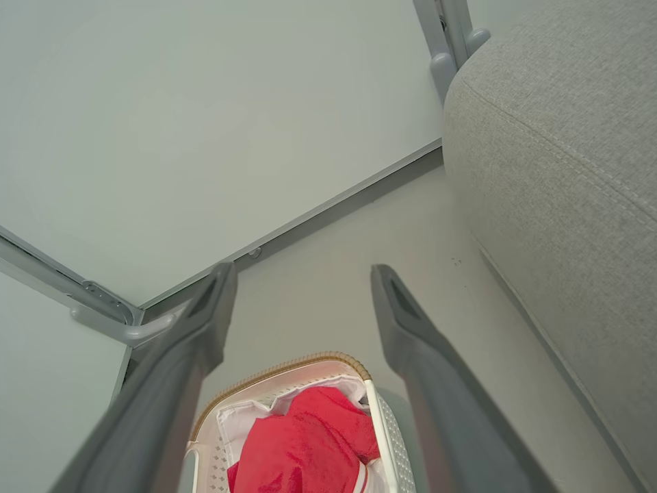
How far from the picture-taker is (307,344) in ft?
2.186

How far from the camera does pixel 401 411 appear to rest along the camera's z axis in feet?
1.660

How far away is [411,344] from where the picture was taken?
0.083m

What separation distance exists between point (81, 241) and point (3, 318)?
22.6 centimetres

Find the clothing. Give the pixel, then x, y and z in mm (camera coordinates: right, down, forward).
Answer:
[304, 445], at (-27, 228, 383)

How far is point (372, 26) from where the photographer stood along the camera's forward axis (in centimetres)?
56.8

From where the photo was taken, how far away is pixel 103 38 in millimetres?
496

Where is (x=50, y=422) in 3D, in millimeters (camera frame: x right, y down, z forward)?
(-538, 344, 584)

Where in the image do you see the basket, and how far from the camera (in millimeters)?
(278, 372), 476 millimeters

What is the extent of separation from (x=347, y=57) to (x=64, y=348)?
0.828 meters

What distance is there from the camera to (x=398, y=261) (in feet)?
2.232

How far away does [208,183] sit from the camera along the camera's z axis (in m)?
0.703

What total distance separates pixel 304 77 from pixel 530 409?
608mm

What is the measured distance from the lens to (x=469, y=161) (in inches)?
14.28

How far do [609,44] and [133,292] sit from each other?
1.010 m

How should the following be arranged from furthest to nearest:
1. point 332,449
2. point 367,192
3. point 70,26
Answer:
point 367,192 > point 70,26 > point 332,449

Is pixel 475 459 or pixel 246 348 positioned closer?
pixel 475 459

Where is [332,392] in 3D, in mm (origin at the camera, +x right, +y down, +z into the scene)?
(4, 202, 471)

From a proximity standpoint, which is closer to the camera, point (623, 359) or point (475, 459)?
point (475, 459)
